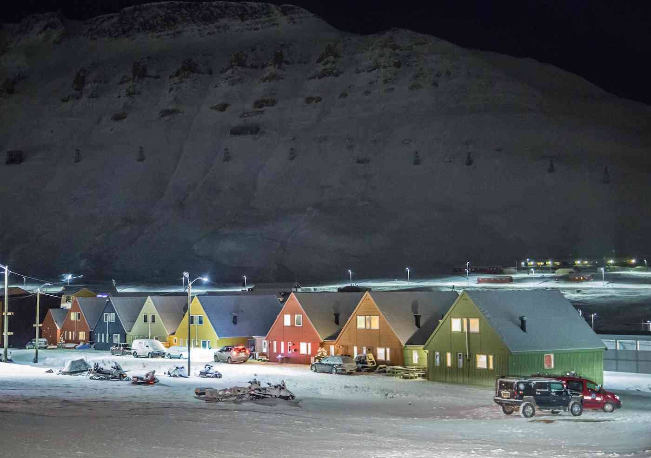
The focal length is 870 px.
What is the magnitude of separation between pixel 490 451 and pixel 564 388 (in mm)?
10648

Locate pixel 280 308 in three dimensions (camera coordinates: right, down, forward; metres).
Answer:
(-3.87, 6.81, 75.19)

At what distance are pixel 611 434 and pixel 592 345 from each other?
65.7 feet

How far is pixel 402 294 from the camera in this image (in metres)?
60.5

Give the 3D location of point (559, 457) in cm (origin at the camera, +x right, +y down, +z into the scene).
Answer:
(674, 658, 2516)

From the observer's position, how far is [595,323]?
7512 cm

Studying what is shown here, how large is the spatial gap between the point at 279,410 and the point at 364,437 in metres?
8.12

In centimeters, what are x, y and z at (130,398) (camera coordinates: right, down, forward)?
(-892, 774, 3988)

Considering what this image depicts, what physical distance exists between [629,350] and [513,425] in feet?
79.1

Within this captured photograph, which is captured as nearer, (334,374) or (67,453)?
(67,453)

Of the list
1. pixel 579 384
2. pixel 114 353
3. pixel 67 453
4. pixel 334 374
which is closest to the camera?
pixel 67 453

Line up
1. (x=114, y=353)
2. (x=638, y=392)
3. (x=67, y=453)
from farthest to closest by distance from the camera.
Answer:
(x=114, y=353), (x=638, y=392), (x=67, y=453)

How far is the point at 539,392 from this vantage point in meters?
35.2

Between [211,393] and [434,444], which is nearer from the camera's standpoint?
[434,444]

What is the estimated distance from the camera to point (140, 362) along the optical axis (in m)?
60.6

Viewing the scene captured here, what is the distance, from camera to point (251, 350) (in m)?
69.7

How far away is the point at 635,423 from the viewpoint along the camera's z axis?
1289 inches

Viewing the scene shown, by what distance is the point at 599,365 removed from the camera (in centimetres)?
4994

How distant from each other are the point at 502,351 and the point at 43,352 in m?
45.4

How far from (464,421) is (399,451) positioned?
869cm

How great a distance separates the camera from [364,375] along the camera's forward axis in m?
53.8

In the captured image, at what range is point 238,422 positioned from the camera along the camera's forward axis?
104 ft

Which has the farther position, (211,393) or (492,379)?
(492,379)
